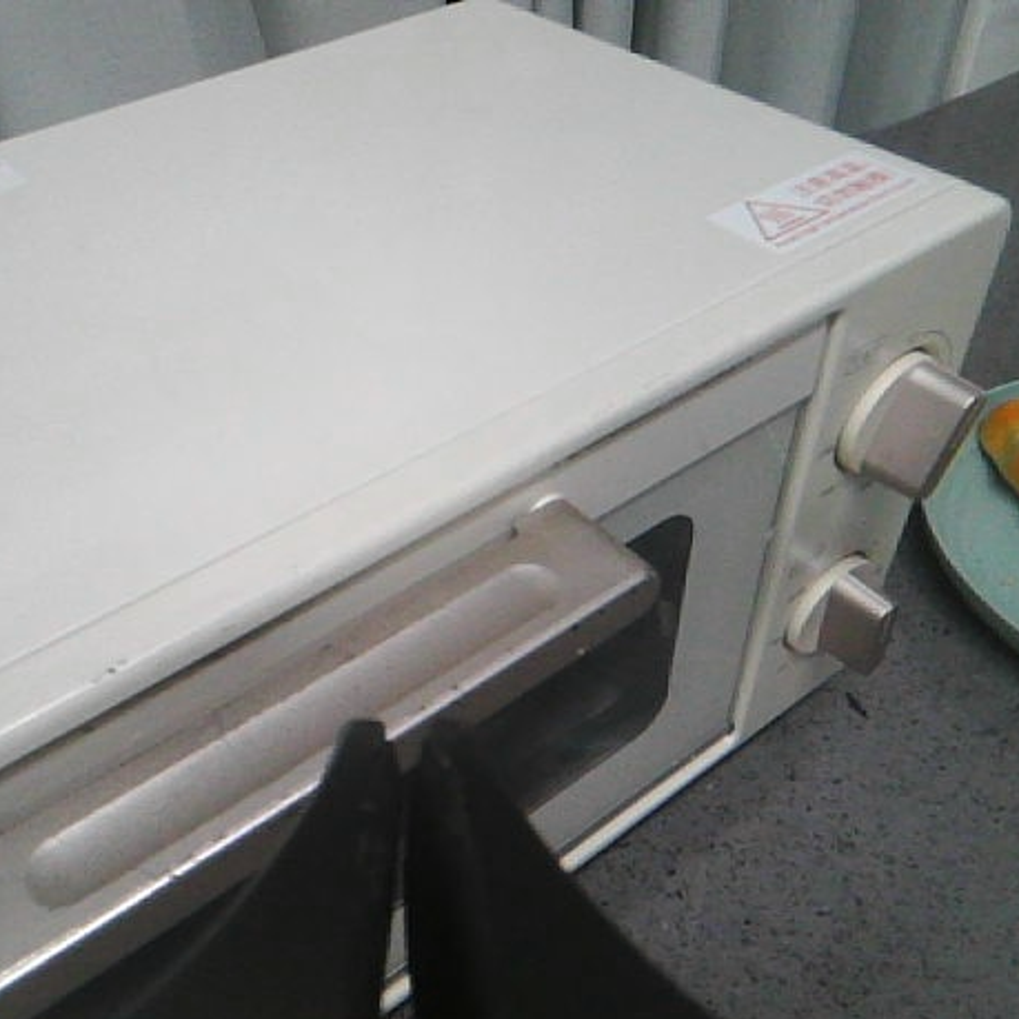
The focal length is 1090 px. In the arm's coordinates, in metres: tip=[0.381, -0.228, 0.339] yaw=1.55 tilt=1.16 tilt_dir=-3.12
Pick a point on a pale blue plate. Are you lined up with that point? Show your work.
Pale blue plate: at (997, 553)
Spot straight below the gripper: (411, 909)
Error right in the picture: about 0.225 m
Error up in the picture: about 0.239 m
Picture right, in the arm's axes = (cos(yaw), sin(yaw)) = (cos(1.55), sin(1.55)) = (0.021, 1.000)
Picture up, in the arm's axes = (-sin(yaw), cos(yaw)) = (-1.000, 0.021)
Move = error right * picture right + error up * picture up = 0.225 * (0.021, 1.000) + 0.239 * (-1.000, 0.021) = (-0.234, 0.230) m
New position = tip + move = (0.381, -0.228) + (-0.234, 0.230) = (0.147, 0.002) m
Distance to move = sqrt((-0.234)^2 + 0.230^2) = 0.328 m
Lined up (within 0.02 m)? 0.328 >= 0.02, so no
